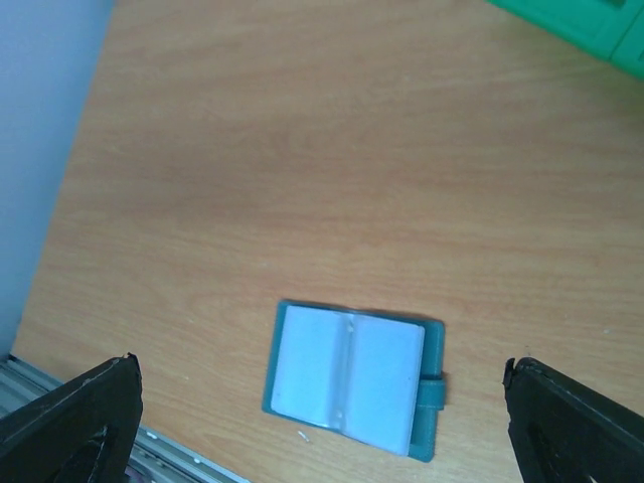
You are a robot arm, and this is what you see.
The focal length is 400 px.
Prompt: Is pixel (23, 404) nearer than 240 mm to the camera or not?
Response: No.

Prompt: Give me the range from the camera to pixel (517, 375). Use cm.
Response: 8.8 cm.

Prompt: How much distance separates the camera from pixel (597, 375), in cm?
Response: 25.6 cm.

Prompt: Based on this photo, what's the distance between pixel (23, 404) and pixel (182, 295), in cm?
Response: 32.1 cm.

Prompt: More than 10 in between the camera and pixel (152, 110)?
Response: Yes.

